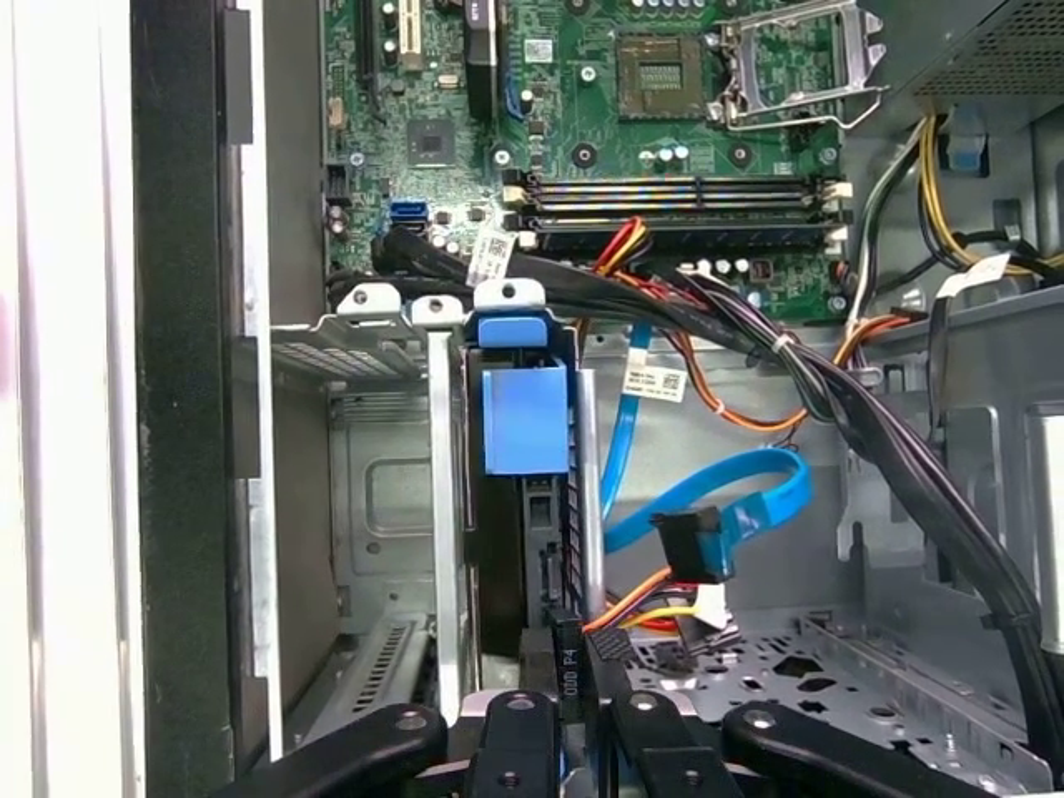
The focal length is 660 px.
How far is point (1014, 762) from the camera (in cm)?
18.3
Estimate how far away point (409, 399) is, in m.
0.312
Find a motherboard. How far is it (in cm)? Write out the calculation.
Position in the image: (544, 120)
Edge pixels: (326, 162), (837, 162)
Span in pixels = 837 - 326 = 511 px
Real span ~ 24.0 cm
Distance from the camera = focal length * real span / span in pixels = 660 * 24.0 / 511 = 31.0 cm
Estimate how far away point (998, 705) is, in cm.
22.6
